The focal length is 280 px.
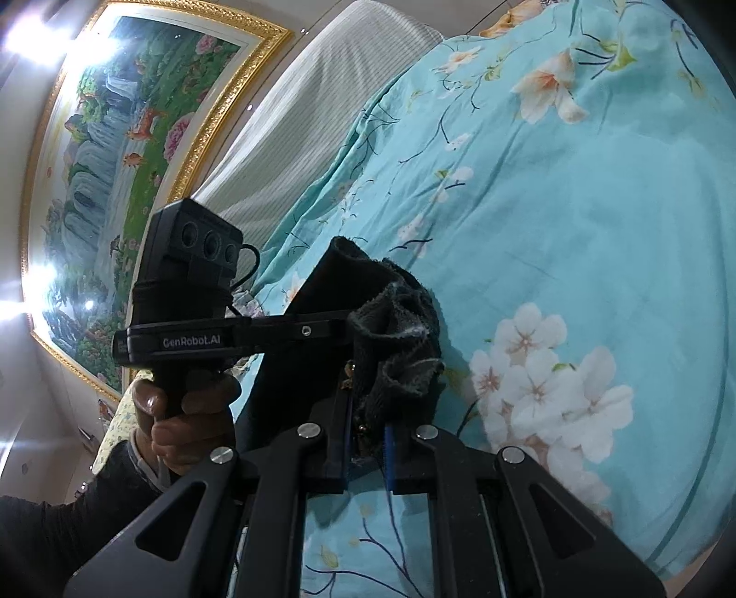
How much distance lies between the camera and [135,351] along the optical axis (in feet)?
0.379

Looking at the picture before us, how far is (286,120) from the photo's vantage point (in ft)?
1.862

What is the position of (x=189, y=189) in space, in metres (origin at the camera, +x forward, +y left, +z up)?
(0.739, 0.570, 0.370)

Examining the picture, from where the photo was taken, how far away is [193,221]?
0.495 feet

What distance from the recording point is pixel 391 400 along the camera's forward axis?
0.310ft

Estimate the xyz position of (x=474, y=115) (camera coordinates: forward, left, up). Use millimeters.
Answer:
(214, -105, 182)

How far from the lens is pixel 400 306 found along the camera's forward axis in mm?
123

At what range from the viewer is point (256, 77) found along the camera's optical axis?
2.033 ft

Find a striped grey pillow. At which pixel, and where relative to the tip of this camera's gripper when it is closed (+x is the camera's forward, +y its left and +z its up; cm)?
(313, 120), offset (44.6, 12.8, 48.1)

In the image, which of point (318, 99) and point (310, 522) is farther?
point (318, 99)

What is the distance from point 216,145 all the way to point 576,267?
967 millimetres

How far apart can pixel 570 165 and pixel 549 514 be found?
0.133 meters

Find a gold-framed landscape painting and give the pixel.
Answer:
(123,152)

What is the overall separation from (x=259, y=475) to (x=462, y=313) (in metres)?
0.107

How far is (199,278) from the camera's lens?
15.7 centimetres

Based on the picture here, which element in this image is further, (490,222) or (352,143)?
(352,143)

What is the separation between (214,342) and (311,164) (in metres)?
0.600

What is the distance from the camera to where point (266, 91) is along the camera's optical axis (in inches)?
25.63

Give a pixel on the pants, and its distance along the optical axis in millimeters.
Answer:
(395,341), 109 millimeters

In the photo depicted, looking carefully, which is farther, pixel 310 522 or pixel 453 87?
pixel 453 87
